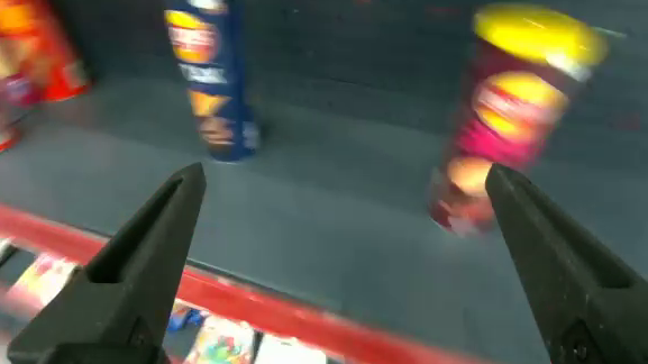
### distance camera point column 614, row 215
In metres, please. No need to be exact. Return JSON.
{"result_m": 0.42}

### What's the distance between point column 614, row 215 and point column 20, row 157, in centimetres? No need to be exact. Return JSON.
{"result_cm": 70}

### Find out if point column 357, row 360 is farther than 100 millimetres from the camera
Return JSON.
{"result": true}

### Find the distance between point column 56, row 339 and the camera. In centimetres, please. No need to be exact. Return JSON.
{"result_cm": 7}

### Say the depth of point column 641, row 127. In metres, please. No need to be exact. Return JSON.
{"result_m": 0.43}

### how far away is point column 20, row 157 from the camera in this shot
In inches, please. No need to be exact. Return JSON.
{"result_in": 18}

